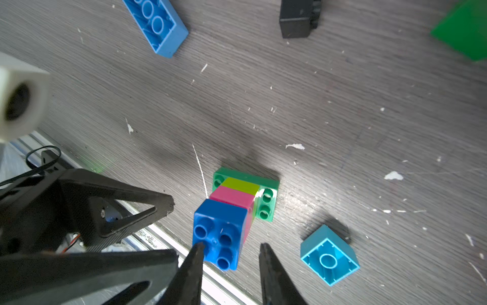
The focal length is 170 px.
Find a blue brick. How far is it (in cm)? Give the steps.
Position in the image: (220, 228)
Edges: (193, 229), (243, 241)
Span in the image = sqrt((243 - 193)**2 + (241 - 229)**2) = 51 px
Physical span ~ 3.4 cm
Depth = focal length * physical span / span in the image = 170 * 3.4 / 51 = 11.3 cm
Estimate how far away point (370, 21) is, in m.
0.116
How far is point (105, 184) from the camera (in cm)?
13.9
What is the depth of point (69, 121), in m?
0.267
